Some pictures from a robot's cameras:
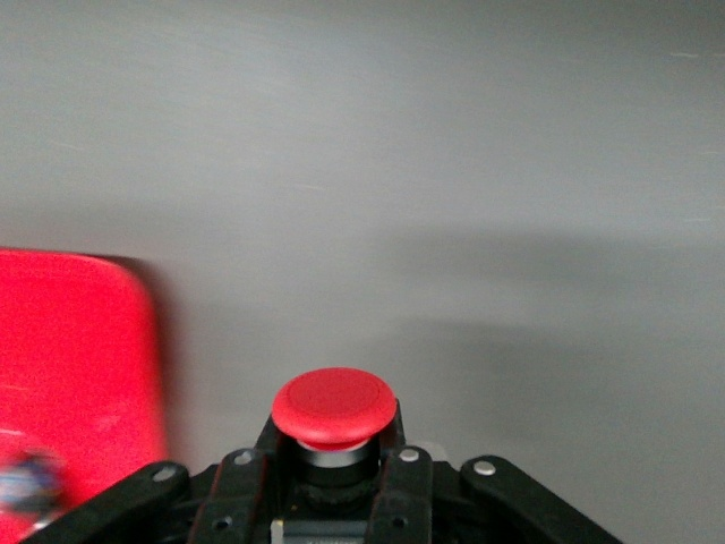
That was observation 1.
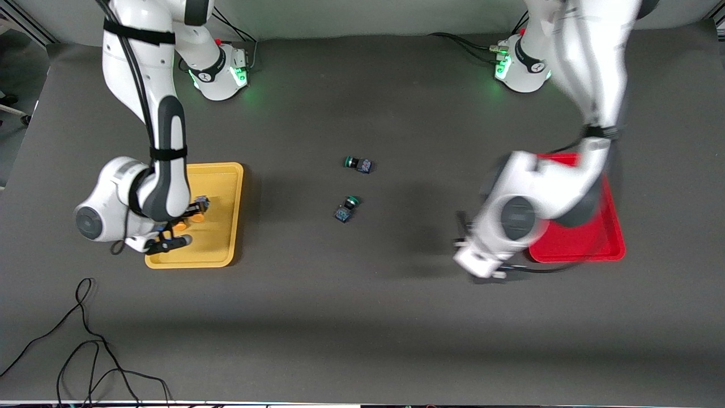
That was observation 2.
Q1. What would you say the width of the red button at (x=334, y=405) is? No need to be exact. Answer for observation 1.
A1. 4 centimeters

